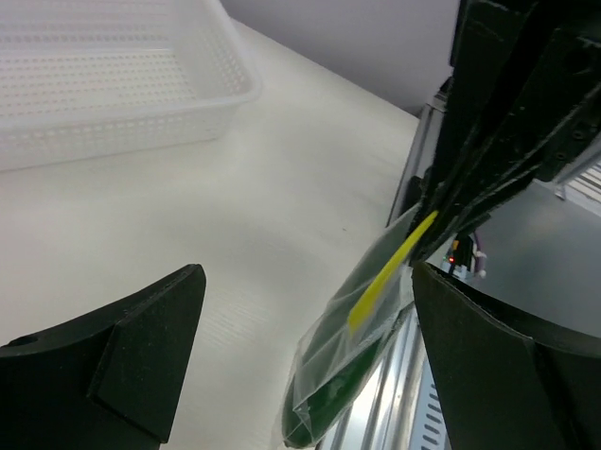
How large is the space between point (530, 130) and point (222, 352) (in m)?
0.330

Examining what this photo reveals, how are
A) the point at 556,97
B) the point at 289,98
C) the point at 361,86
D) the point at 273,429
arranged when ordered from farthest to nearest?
the point at 361,86, the point at 289,98, the point at 273,429, the point at 556,97

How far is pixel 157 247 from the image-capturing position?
0.409 m

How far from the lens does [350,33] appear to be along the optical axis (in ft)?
2.180

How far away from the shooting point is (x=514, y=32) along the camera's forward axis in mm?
126

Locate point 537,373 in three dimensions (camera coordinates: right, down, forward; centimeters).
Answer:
(4.4, 2.7, 6.7)

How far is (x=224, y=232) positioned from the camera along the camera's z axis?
17.50 inches

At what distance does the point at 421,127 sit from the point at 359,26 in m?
0.210

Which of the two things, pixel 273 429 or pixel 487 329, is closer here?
pixel 487 329

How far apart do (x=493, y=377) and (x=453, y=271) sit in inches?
18.36

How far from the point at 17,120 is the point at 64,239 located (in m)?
0.123

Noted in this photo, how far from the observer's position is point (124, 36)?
0.535 m

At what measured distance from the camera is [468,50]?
140 mm

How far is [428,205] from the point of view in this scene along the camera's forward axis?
0.176 meters

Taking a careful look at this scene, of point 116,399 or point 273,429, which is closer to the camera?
point 116,399

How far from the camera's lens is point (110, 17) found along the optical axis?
1.677ft

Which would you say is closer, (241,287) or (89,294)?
(89,294)

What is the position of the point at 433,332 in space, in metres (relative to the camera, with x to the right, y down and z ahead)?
(0.045, 0.036, 0.123)

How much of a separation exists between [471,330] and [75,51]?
24.13 inches

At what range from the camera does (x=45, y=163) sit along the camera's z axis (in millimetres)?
412

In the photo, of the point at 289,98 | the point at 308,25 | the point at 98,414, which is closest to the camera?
the point at 98,414

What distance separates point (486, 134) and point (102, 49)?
564 millimetres

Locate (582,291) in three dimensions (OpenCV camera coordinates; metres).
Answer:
(0.446, 0.106, 0.572)
